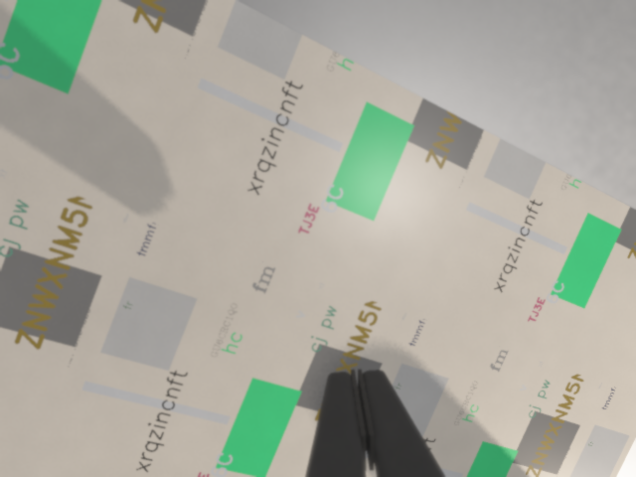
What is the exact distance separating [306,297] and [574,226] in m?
0.101

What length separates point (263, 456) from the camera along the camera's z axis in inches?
6.17

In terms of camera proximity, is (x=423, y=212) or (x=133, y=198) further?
(x=423, y=212)

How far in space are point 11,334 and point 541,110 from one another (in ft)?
0.580

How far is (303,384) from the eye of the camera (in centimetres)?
15.5

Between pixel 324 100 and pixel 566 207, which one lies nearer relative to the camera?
pixel 324 100

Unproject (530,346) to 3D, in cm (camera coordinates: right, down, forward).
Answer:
(7.9, 4.0, 17.6)

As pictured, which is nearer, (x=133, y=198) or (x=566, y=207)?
(x=133, y=198)

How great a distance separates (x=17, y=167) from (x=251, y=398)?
3.74 inches

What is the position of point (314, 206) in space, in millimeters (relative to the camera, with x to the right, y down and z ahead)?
(-1, -10, 145)

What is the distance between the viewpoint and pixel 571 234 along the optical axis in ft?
0.561

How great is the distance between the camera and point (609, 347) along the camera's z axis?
0.185 m

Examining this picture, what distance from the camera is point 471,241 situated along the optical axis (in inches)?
6.35

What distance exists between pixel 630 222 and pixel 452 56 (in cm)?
9.5

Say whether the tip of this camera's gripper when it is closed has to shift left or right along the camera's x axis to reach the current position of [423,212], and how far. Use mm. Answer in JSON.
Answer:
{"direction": "right", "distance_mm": 24}

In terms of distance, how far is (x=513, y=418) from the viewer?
180 mm

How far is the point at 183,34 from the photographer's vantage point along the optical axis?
12.7cm

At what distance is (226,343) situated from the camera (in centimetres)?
14.6

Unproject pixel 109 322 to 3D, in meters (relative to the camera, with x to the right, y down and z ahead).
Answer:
(-0.060, 0.024, 0.136)

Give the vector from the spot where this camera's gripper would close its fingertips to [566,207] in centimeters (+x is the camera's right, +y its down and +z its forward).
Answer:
(7.8, -5.1, 3.9)

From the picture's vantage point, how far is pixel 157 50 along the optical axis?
0.415 ft

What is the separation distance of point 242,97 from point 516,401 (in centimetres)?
14.7

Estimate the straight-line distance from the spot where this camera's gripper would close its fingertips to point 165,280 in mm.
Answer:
62

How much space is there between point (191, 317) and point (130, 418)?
0.119ft
